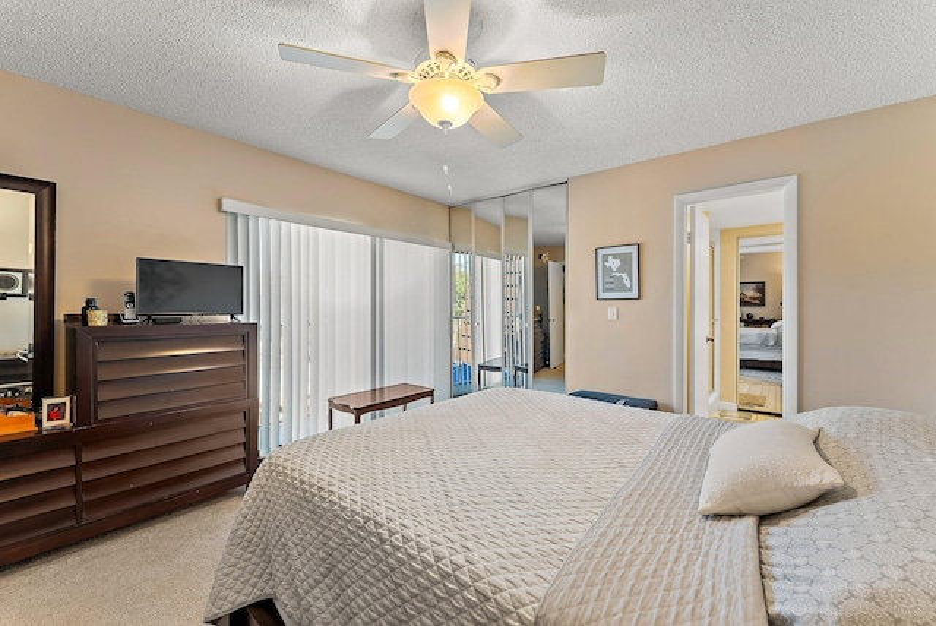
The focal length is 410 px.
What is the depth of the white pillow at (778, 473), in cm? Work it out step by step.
Edges: (697, 508), (843, 482)
Real size ≈ 36.9 cm
Size in pixels = √((843 - 697)² + (508 - 482)²) = 148 px
Depth = focal length × real size / size in pixels = 410 × 36.9 / 148 = 102.2 cm
